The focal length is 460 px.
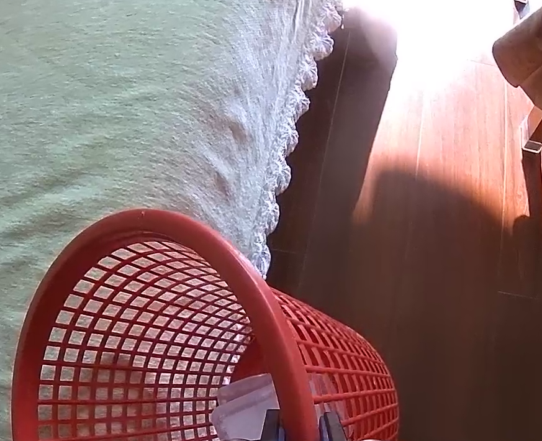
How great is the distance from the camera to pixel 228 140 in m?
0.348

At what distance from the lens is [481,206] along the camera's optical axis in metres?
0.683

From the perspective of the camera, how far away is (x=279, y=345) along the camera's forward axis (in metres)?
0.111

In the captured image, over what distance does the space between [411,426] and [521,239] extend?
34.1 centimetres

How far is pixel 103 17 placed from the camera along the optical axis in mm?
364

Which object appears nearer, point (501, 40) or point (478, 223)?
point (501, 40)

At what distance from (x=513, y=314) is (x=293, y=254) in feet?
1.162

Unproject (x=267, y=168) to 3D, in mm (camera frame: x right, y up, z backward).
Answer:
(-4, 48, -416)

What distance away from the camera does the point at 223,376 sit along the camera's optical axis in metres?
0.239

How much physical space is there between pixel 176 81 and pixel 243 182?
98 mm

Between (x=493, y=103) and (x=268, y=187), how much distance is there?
53.7cm

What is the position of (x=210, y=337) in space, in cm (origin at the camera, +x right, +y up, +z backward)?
(-3.2, -6.2, -23.8)

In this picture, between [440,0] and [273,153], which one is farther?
[440,0]

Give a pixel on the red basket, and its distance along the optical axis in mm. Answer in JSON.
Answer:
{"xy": [153, 367], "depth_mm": 227}

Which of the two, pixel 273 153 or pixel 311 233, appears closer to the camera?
pixel 273 153

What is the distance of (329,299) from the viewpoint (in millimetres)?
680

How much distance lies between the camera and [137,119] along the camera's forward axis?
325 mm

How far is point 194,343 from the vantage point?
236 millimetres
